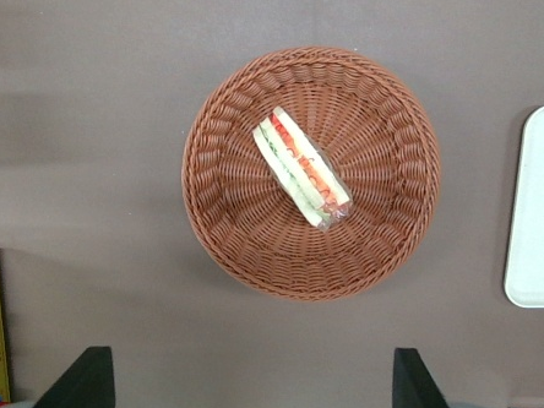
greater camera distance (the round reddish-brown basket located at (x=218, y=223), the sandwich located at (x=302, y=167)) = round reddish-brown basket
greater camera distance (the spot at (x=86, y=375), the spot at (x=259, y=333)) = spot at (x=259, y=333)
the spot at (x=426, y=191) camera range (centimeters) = 53.6
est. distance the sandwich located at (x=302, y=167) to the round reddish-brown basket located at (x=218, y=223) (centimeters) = 14.0
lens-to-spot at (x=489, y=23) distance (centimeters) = 54.6
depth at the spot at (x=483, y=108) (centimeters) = 56.8
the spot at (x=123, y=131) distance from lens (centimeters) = 58.5
